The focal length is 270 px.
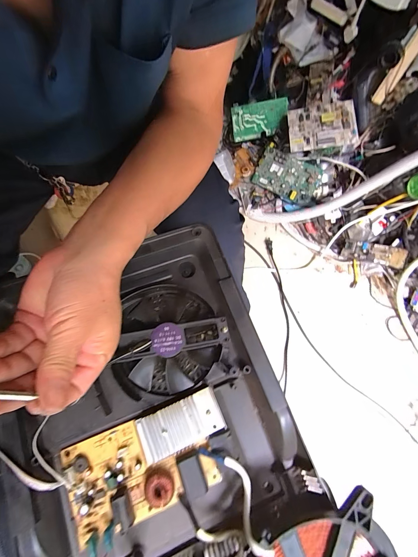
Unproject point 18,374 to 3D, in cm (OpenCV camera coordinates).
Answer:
(-13.4, 6.8, 18.8)

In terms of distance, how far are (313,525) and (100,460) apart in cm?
21.2

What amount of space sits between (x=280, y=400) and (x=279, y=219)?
0.764 metres

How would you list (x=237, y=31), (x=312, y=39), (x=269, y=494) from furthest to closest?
(x=312, y=39)
(x=269, y=494)
(x=237, y=31)

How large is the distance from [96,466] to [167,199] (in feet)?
0.955

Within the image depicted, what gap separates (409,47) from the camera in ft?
2.393

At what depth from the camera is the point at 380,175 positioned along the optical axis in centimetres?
80.3

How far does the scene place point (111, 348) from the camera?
0.237 m

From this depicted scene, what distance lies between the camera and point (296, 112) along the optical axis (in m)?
0.860

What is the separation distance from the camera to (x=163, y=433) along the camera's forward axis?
0.907ft

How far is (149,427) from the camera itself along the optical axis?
11.01 inches

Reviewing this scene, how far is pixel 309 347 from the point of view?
80.7 cm

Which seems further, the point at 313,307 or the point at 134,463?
the point at 313,307

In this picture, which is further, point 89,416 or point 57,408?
point 89,416

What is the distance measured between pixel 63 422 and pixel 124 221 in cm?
22.5

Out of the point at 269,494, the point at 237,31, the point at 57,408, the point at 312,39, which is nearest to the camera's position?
the point at 57,408

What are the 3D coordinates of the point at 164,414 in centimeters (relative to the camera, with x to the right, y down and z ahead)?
(-4.7, 14.4, 28.4)

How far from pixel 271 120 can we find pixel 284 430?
38.36 inches

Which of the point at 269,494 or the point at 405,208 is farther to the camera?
the point at 405,208

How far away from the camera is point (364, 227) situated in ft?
2.946

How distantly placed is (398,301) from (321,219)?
1.178ft

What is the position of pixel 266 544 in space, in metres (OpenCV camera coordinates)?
(0.048, 0.221, 0.221)

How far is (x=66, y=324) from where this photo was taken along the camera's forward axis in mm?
201
